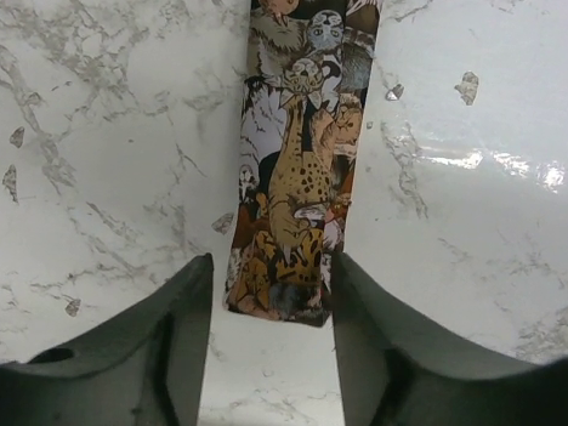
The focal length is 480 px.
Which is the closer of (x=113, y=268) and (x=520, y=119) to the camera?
(x=520, y=119)

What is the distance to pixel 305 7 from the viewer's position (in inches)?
5.90

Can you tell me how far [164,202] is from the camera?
19.3 centimetres

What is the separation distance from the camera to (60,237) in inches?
8.03

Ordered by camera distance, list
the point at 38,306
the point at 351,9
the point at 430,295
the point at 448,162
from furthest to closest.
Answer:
1. the point at 38,306
2. the point at 430,295
3. the point at 448,162
4. the point at 351,9

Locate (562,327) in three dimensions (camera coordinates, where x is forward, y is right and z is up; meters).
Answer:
(0.196, 0.114, -0.047)

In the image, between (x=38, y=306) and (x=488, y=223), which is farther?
(x=38, y=306)

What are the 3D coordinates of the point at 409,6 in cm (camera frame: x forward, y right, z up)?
(15.8, 4.2, 6.9)

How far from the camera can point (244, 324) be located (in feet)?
0.691

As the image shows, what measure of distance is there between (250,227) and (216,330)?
0.240ft

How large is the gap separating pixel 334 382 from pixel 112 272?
0.111 metres

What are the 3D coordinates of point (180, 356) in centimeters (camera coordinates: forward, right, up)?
(10.4, -2.3, -3.1)

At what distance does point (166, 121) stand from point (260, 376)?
0.400 feet

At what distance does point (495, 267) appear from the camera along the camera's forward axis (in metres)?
0.189

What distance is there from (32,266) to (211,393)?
0.333ft

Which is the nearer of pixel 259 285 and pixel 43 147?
pixel 259 285

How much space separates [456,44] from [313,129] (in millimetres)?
57

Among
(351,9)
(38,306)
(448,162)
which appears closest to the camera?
(351,9)

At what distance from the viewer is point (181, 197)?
0.628 ft

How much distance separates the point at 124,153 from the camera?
187mm

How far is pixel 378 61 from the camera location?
0.542 feet

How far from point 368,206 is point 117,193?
4.00 inches

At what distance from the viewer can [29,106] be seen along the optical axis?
0.603 ft
